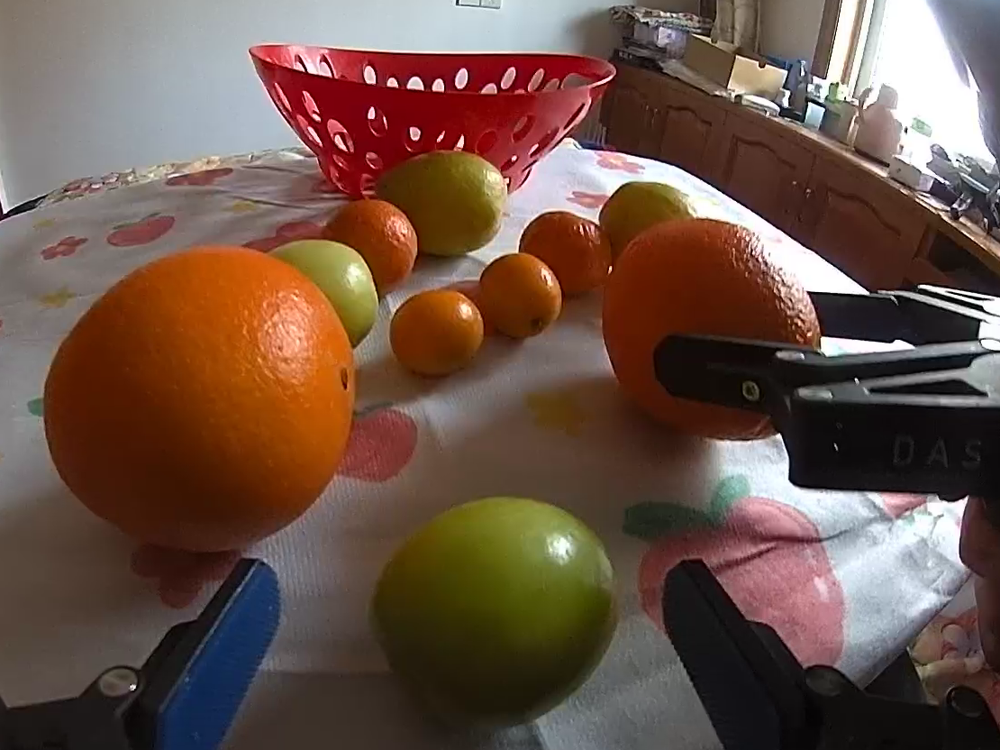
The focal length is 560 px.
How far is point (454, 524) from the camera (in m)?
0.107
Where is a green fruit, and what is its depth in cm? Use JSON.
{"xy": [491, 614], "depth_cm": 9.4}
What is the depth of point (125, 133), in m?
1.560
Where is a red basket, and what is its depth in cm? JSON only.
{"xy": [367, 109], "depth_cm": 25.2}
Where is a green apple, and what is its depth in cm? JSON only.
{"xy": [336, 268], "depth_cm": 19.1}
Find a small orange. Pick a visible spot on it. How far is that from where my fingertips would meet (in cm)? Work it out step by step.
Where the fingertips would meet: at (473, 561), depth ≈ 13.1 cm
Small orange: at (436, 329), depth ≈ 19.8 cm
Forward = object depth − fingertip depth = 19.8 − 13.1 = 6.7 cm
Right of the fingertips ≈ -1.4 cm
Down from the fingertips ≈ -6.6 cm
Straight-line distance = √(forward² + right² + down²) = √(6.7² + (-1.4)² + (-6.6)²) = 9.5 cm
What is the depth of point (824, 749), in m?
0.052
